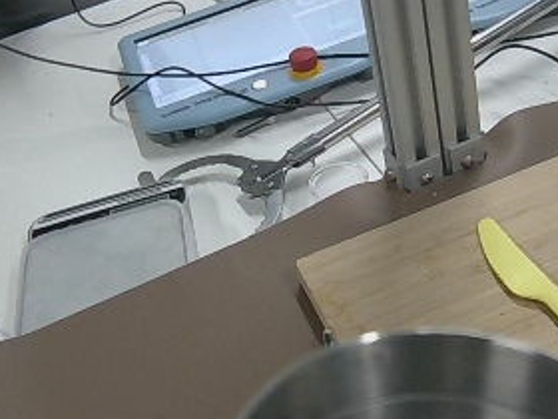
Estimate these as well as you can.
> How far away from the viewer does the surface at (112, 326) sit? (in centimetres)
roughly 60.5cm
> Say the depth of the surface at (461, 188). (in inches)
roughly 24.5in
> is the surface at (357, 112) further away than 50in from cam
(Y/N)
N
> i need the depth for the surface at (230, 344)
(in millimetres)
roughly 570mm
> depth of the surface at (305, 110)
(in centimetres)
roughly 92.2cm
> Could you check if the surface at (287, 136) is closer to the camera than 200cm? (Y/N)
Y
